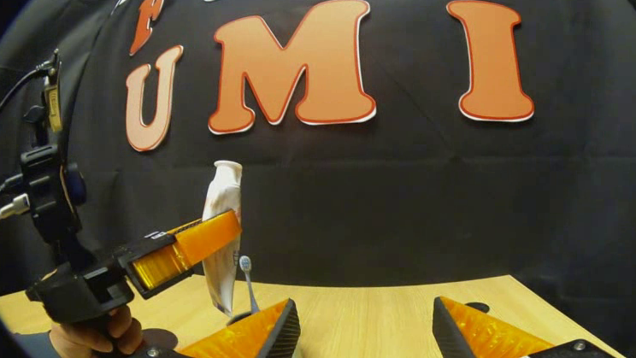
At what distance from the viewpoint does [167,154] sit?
2.146 feet

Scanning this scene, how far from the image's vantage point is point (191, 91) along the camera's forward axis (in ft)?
1.975

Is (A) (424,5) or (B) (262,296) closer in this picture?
(A) (424,5)

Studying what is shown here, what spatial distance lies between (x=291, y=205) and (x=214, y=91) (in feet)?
1.145

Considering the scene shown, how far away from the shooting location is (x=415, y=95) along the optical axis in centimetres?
45.1

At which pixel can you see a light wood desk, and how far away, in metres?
(367, 350), 0.316 metres

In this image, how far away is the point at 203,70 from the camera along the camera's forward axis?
58.3cm

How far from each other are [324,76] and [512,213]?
481 mm

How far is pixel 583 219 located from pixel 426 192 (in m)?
0.389

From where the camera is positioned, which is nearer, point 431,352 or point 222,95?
point 431,352

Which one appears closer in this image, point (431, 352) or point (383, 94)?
point (431, 352)

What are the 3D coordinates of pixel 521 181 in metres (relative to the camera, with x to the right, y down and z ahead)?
(0.387, 0.003, 0.417)

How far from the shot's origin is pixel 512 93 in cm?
39.0

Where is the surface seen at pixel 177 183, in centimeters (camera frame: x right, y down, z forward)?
(-37.3, 1.0, 65.3)

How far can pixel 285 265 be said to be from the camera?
23.17 inches

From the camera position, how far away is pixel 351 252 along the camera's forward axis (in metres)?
0.543

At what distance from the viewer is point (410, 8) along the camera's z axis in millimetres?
423

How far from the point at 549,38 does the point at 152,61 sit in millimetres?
1029
